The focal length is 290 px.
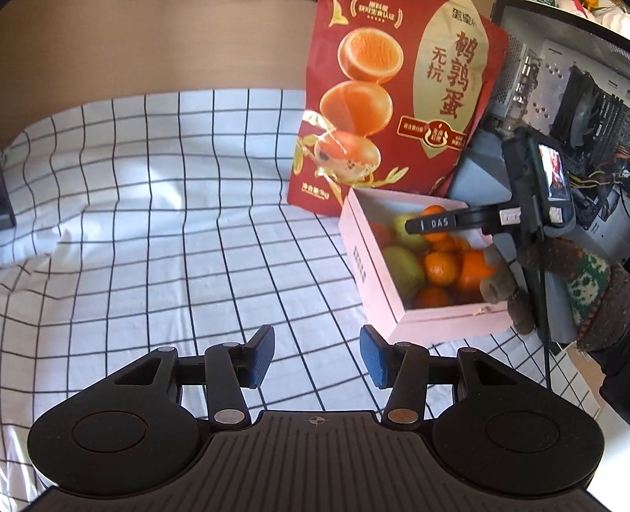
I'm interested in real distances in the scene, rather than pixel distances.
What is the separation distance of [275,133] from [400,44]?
0.219 metres

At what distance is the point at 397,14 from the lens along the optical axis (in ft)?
0.809

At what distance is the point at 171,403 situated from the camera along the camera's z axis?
6.1cm

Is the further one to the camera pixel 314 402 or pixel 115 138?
pixel 115 138

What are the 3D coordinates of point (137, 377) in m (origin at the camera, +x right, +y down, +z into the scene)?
(-0.054, 0.036, 0.072)

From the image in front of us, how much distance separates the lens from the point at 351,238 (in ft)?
1.192

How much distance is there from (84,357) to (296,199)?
0.349m

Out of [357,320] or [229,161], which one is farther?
[229,161]

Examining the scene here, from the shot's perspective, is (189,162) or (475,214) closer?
(475,214)

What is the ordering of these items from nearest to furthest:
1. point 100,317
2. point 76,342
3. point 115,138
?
point 76,342
point 100,317
point 115,138

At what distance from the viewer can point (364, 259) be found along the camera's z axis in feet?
1.047

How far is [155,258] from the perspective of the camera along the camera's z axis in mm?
318

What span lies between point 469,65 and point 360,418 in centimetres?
42.5

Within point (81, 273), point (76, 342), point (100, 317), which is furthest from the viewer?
point (81, 273)

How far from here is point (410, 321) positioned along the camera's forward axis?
9.95 inches

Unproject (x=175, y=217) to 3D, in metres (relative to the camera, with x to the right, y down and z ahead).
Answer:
(-0.175, -0.052, 0.337)

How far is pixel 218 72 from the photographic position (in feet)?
1.029

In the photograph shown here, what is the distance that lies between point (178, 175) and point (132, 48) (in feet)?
0.622

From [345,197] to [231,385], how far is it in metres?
0.358

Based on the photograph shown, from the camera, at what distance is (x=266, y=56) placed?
0.320 m

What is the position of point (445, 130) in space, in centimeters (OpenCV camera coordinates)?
(17.5, -17.5, 34.4)

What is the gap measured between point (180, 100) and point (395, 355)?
0.386m

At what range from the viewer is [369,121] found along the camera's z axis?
329 mm
